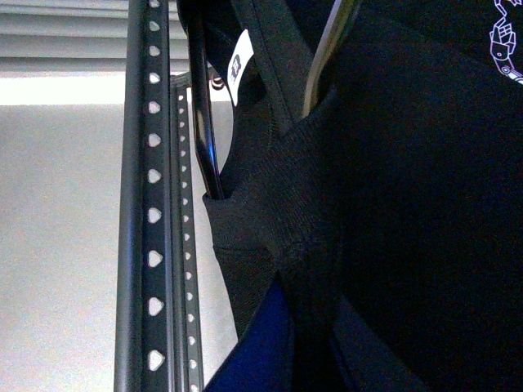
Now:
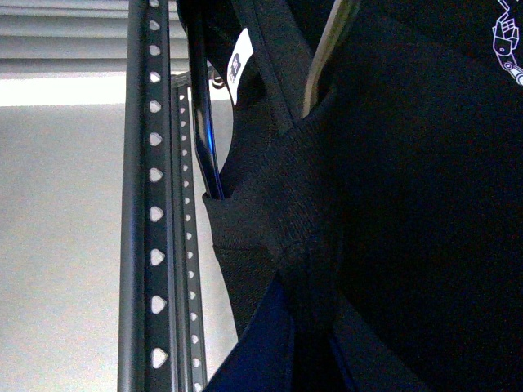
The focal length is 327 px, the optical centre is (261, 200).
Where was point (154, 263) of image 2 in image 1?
[151, 265]
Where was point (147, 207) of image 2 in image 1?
[145, 208]
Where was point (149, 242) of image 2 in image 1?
[147, 243]
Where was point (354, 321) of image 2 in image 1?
on the gripper
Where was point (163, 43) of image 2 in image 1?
[162, 44]
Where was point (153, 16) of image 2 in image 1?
[152, 17]
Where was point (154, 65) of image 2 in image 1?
[154, 66]
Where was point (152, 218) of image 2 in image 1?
[150, 219]
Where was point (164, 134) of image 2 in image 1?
[163, 135]
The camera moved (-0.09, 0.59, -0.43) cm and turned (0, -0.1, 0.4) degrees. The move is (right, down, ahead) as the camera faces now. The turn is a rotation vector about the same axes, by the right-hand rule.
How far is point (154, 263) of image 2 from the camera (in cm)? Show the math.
Same point in image 1: (151, 265)
Lens distortion: small
Without the rotation = (151, 265) rotated by (0, 0.1, -0.4) degrees = (152, 266)
Parallax in y = 266 − 263 = 3 px, too small to triangulate
Depth by eye ≈ 34.3 cm
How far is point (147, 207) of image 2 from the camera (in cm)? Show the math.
Same point in image 1: (145, 208)
Lens distortion: small
Without the rotation = (145, 208) rotated by (0, 0.1, -0.4) degrees = (146, 209)
Parallax in y = 209 − 207 = 2 px, too small to triangulate
Depth by eye ≈ 35.8 cm
